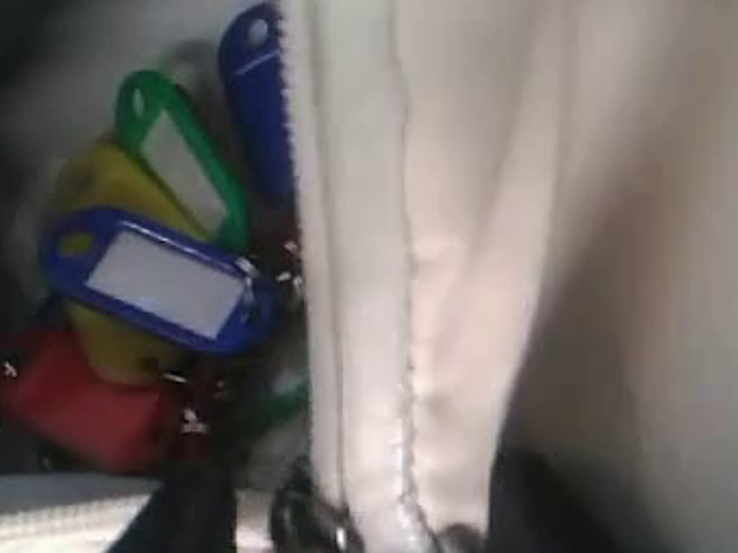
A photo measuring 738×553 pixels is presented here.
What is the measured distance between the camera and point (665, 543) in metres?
0.09

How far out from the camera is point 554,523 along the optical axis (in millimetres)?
100

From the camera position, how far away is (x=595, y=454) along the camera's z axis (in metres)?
0.10

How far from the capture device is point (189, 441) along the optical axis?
0.17 metres
